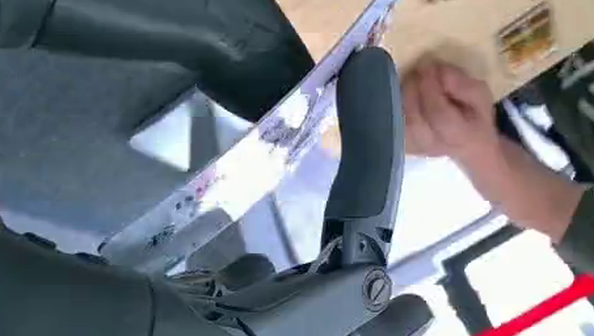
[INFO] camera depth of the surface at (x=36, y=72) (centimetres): 131
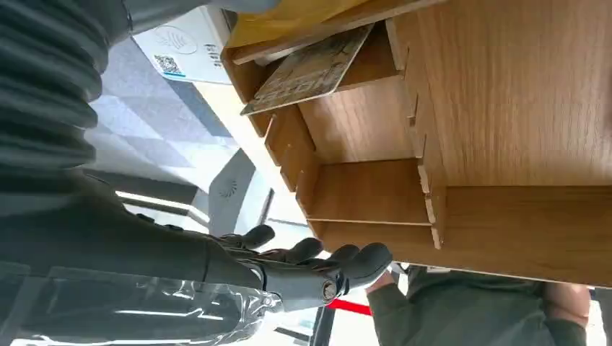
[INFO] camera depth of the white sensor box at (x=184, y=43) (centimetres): 24
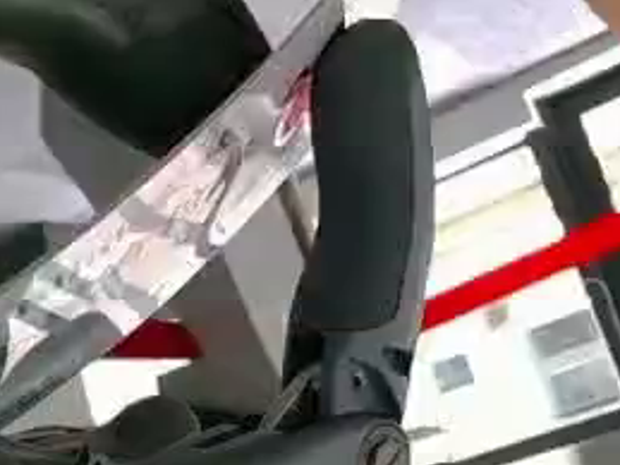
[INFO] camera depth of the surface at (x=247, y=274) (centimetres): 124
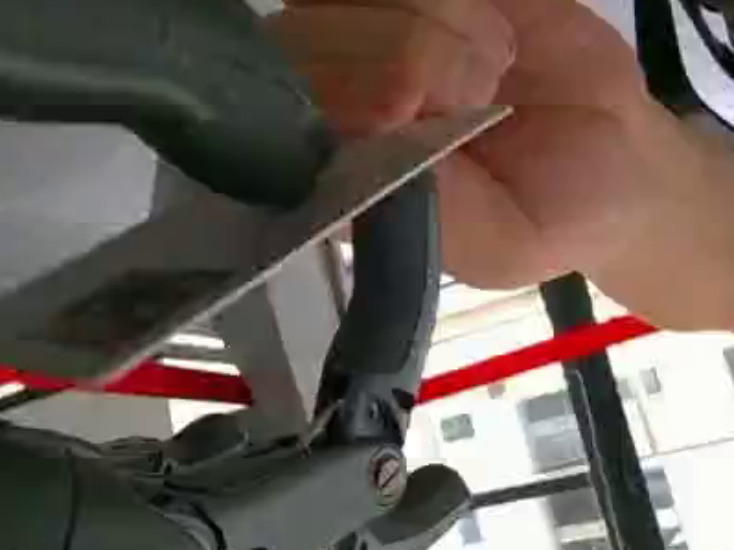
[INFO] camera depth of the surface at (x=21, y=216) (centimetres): 234
